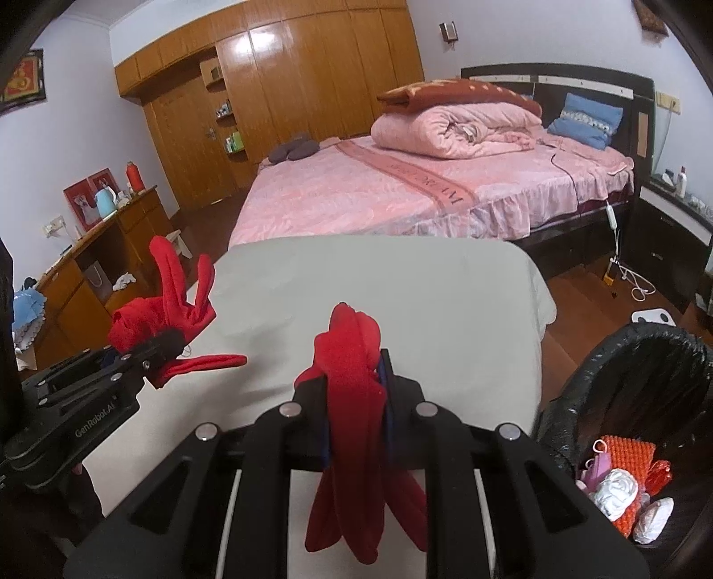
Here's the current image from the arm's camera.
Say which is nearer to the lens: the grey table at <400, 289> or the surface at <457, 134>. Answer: the grey table at <400, 289>
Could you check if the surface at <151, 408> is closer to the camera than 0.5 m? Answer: yes
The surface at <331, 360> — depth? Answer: ~0.100 m
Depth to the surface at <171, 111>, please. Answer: ~2.348 m
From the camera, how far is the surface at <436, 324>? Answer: ~0.280 m
